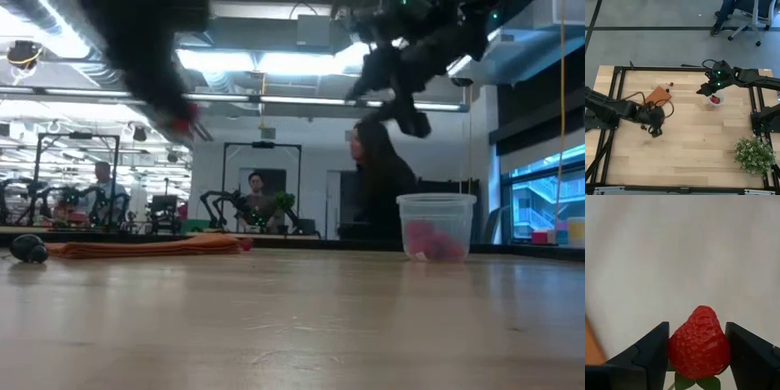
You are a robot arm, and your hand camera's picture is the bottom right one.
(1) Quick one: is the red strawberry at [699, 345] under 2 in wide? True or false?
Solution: True
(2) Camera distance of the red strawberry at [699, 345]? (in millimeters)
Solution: 89 mm
